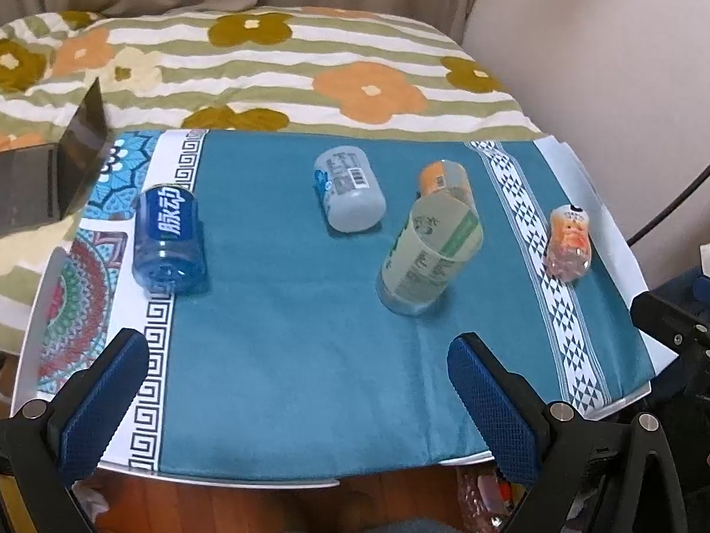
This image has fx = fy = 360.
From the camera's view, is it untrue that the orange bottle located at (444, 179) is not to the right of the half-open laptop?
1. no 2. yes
2

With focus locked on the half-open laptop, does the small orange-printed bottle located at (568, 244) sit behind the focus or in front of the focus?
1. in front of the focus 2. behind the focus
1

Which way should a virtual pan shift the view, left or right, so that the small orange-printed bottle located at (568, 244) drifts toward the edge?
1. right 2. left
2

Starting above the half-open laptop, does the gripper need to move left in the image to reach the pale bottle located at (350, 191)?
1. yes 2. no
2

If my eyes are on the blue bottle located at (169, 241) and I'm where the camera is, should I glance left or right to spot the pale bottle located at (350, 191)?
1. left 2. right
2

